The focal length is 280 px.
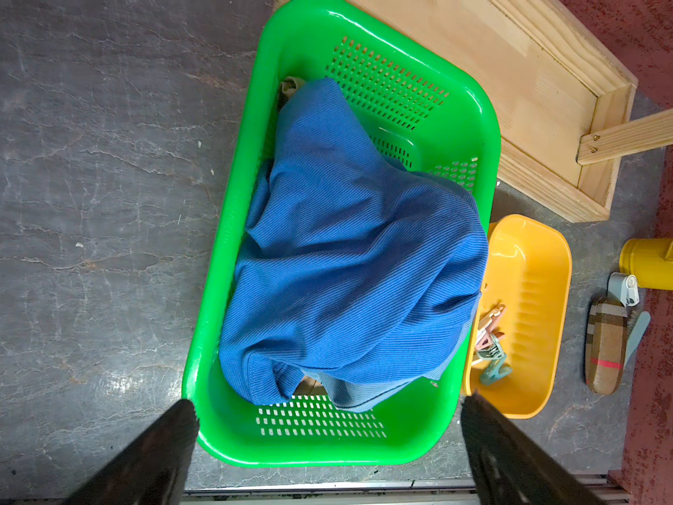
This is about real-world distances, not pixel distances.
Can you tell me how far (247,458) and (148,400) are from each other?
13.4 cm

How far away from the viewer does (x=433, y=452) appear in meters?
0.417

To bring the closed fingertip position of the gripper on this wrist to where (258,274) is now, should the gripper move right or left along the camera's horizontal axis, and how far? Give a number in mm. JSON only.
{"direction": "left", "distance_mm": 61}

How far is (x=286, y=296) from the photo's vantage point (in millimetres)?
225

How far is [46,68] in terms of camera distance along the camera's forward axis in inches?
9.79

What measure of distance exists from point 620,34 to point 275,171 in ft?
2.107

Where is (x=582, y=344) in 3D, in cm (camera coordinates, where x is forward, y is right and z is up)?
(54.1, 45.8, -15.9)

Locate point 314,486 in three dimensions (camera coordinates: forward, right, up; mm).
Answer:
(355, -28, -273)

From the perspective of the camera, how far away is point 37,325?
250mm

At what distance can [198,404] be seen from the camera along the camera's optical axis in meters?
0.213

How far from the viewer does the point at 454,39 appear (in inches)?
16.13

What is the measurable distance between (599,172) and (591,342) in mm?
283

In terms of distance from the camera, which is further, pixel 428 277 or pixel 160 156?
pixel 160 156

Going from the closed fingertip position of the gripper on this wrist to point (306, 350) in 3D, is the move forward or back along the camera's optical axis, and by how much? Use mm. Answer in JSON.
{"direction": "forward", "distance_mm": 113}

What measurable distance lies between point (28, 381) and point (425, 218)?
0.370 m

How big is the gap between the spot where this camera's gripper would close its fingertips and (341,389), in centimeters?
16.1

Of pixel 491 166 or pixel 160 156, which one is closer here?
pixel 160 156

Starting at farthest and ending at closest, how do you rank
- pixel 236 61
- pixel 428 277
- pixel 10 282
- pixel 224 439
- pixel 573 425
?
pixel 573 425 → pixel 236 61 → pixel 10 282 → pixel 224 439 → pixel 428 277

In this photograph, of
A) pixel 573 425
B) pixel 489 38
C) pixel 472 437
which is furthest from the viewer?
pixel 573 425

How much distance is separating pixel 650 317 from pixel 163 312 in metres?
0.931

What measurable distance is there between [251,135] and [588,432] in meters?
0.754

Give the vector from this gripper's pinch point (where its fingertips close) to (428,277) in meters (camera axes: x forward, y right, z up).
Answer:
(0.103, 0.066, 0.034)

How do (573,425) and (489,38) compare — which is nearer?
(489,38)

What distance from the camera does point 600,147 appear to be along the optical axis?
48.7cm

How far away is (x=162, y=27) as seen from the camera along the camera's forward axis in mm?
281

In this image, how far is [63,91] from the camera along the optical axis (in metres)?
0.254

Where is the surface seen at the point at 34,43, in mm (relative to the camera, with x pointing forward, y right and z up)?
(245, -271, 175)
